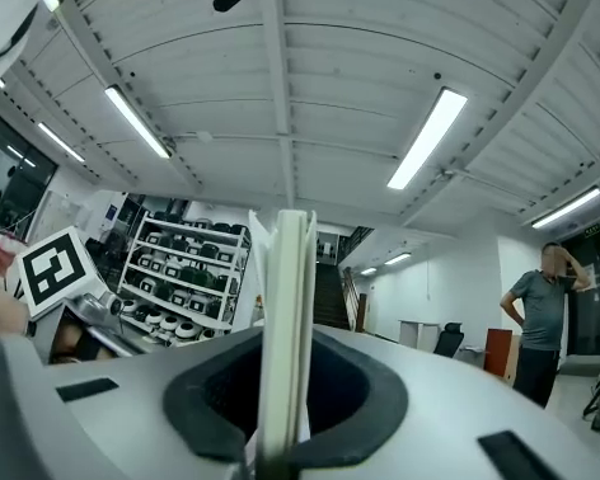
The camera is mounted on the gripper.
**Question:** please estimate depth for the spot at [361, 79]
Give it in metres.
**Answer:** 1.30

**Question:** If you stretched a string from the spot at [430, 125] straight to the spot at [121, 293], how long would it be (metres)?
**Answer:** 4.98

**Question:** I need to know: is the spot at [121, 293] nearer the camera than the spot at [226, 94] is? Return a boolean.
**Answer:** False

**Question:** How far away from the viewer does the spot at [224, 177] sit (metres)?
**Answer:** 3.23

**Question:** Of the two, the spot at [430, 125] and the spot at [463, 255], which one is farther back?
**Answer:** spot at [463, 255]

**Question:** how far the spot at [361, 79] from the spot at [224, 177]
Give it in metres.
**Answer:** 2.73

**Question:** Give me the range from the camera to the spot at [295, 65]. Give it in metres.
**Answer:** 1.28

